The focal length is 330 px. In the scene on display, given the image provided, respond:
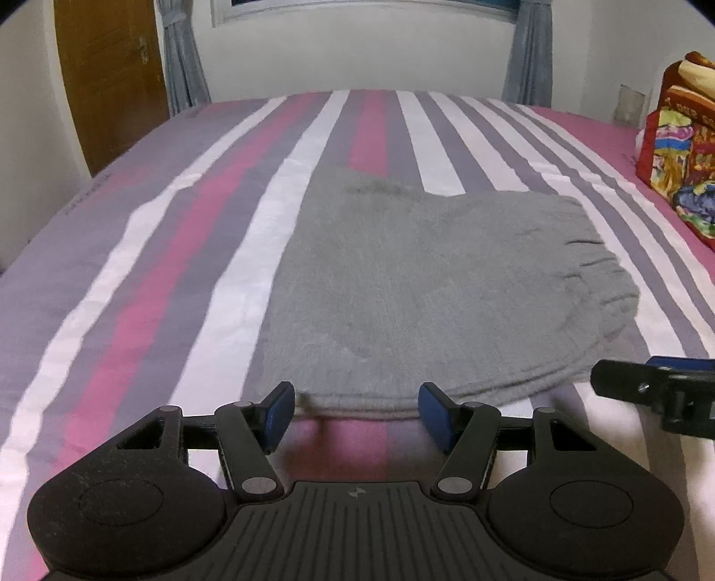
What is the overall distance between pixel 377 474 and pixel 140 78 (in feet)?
7.411

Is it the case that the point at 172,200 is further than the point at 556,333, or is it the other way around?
the point at 172,200

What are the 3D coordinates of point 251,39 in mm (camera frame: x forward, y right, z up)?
(1283, -568, 1430)

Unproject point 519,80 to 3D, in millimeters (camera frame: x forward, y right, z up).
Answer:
(1324, 860, 1218)

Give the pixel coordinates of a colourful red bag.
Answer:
(675, 152)

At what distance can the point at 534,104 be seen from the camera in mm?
1391

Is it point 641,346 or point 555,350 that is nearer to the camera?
point 555,350

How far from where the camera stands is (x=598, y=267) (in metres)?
0.219

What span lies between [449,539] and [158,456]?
0.064 meters

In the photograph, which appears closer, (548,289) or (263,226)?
(548,289)

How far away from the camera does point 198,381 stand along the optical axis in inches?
8.86

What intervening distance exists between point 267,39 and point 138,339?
180.4 cm

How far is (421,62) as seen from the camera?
1.397m

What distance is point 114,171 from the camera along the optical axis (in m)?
0.566

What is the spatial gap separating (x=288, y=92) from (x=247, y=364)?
1789 millimetres

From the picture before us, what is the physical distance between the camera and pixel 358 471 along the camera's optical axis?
0.175 m

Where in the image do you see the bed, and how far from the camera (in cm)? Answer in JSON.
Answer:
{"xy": [157, 268], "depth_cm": 32.2}

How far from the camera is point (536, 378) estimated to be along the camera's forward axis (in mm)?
172

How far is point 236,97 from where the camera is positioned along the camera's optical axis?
150.9 centimetres
